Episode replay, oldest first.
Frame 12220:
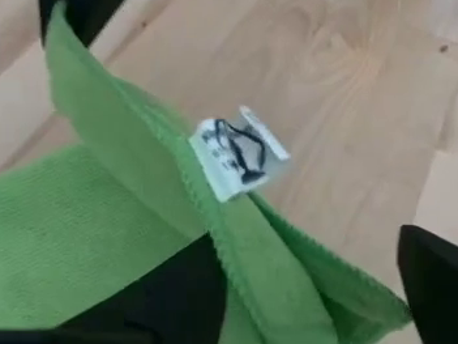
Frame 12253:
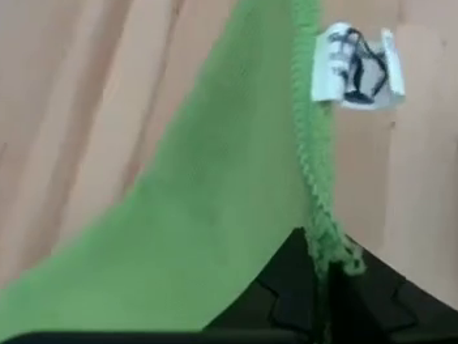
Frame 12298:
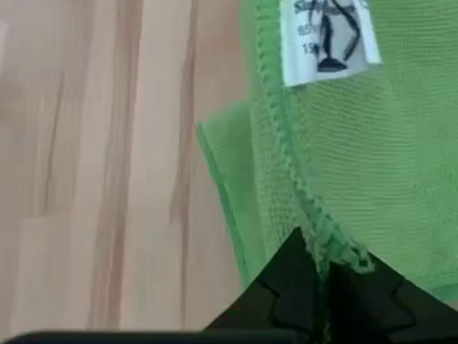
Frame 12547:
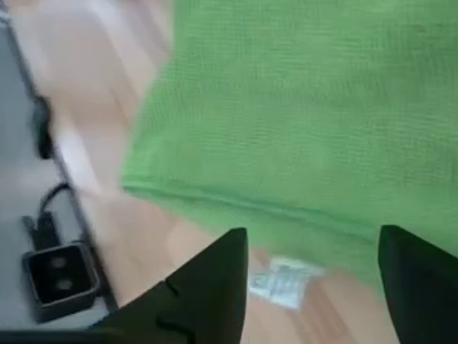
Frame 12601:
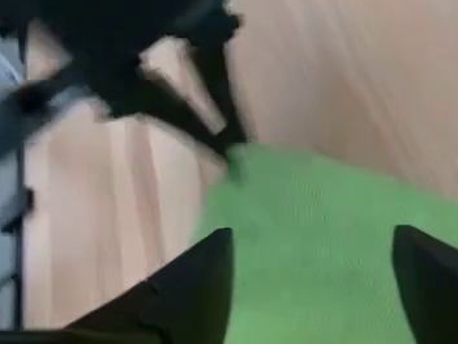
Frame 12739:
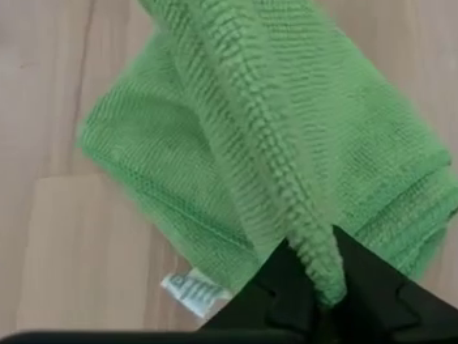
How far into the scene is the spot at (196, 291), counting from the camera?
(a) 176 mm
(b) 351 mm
a
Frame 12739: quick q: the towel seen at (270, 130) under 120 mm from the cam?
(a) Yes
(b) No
a
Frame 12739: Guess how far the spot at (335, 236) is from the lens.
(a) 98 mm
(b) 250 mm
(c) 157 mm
a
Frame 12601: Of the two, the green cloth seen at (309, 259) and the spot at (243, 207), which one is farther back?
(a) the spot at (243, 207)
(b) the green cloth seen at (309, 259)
a
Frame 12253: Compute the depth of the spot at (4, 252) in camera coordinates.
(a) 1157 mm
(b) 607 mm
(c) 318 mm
c
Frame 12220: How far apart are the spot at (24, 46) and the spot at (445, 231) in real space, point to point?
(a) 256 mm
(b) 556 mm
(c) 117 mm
a
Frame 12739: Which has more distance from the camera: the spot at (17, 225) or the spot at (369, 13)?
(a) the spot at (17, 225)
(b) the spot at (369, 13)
a
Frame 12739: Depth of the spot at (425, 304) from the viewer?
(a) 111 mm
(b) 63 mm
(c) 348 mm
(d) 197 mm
b
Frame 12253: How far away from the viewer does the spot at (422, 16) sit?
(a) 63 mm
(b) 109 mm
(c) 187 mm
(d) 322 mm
d
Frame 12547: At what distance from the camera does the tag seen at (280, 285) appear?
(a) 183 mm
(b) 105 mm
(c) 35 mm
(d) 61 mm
a
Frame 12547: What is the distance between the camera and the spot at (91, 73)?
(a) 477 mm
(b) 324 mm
b
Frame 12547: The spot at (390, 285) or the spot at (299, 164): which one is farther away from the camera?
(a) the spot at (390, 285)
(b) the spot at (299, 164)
b
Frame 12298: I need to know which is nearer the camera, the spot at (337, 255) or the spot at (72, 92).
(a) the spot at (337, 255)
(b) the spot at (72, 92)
a
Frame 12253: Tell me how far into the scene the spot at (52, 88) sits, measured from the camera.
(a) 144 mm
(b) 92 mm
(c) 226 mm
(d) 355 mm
d
